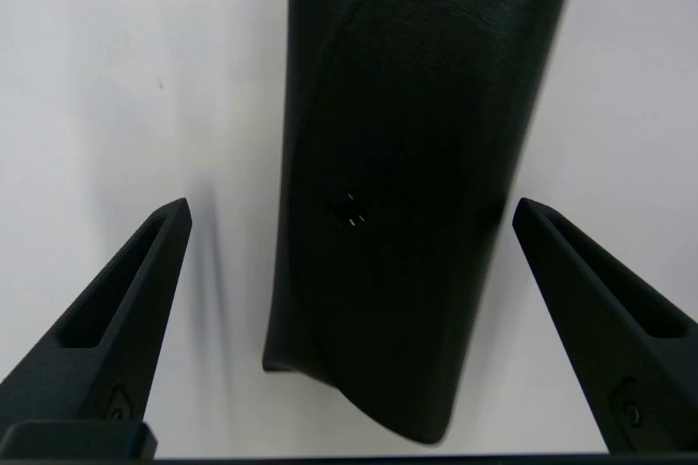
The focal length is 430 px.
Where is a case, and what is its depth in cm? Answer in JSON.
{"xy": [412, 118], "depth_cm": 10.6}
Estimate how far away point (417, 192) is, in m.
0.113
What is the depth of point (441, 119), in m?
0.105
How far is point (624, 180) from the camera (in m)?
0.156
